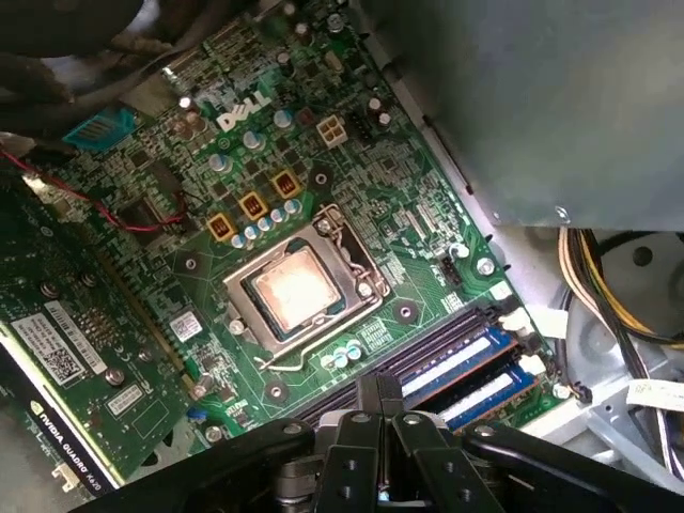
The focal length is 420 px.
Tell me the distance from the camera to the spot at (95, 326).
17 centimetres
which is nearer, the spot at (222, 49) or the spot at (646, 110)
The spot at (646, 110)
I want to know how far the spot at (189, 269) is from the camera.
20 centimetres
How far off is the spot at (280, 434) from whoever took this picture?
11 centimetres
